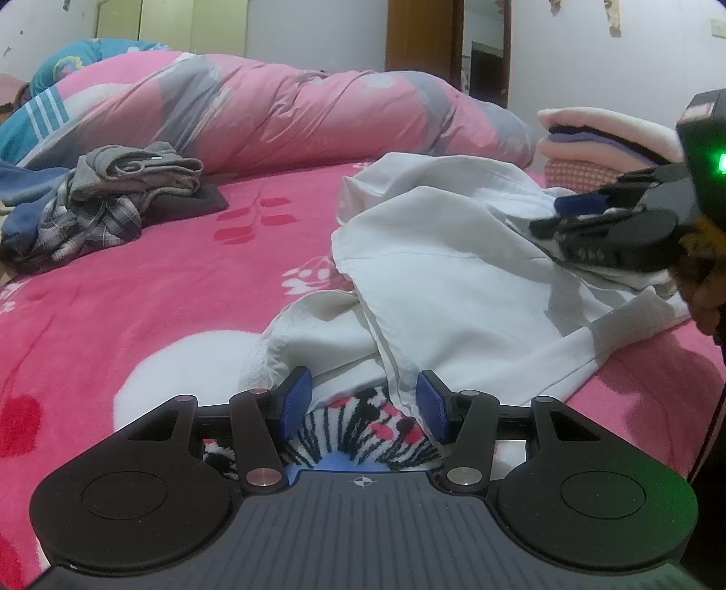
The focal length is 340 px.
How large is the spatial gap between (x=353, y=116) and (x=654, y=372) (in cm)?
69.5

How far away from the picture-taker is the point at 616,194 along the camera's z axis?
181 millimetres

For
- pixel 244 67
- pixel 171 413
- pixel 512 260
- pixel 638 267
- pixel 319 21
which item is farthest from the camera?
pixel 319 21

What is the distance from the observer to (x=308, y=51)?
197.3cm

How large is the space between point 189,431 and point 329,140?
681 mm

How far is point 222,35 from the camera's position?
1.487 meters

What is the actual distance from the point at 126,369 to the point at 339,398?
120 millimetres

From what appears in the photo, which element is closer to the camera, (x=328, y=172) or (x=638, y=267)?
(x=638, y=267)

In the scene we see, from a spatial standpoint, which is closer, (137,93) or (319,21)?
(137,93)

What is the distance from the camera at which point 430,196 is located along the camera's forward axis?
0.711 ft

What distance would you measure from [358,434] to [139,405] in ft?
0.344

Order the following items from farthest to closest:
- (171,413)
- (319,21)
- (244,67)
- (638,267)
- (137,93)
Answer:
(319,21)
(244,67)
(137,93)
(638,267)
(171,413)

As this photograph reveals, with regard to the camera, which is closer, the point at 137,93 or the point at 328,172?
the point at 137,93

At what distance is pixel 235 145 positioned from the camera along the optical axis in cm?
55.2

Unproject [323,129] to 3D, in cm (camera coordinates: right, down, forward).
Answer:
(-8.6, -34.6, 63.1)

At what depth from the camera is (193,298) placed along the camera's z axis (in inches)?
8.67

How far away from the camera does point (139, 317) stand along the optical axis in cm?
19.3

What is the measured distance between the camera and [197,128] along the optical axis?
0.496m

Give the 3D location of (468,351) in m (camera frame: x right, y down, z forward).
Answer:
(0.049, 0.025, 0.157)

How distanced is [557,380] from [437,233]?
0.385ft

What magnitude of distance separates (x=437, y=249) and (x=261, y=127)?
51.6 cm

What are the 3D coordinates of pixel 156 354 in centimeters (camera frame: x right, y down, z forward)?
(-11.8, 3.1, 16.4)

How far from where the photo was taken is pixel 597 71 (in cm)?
105.8
